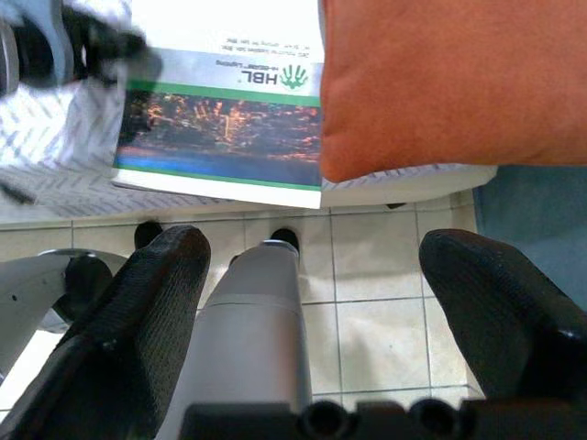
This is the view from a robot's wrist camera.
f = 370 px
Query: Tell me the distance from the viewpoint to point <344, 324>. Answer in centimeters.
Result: It's about 76.9 cm away.
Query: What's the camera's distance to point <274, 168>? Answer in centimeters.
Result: I'd estimate 35.0 cm.
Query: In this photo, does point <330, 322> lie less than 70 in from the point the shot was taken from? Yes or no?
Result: yes
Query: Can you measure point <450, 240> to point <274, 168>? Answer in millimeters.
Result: Estimated: 271 mm.
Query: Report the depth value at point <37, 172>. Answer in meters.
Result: About 0.380 m from the camera.
